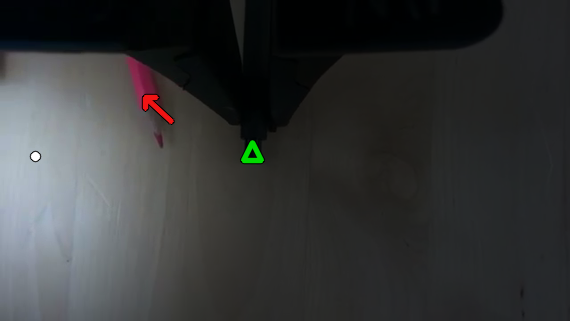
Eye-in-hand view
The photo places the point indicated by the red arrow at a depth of 10.8 centimeters.
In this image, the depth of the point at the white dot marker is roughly 10.8 centimeters.
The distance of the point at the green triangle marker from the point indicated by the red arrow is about 4.6 centimeters.
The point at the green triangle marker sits 10.2 centimeters from the camera.
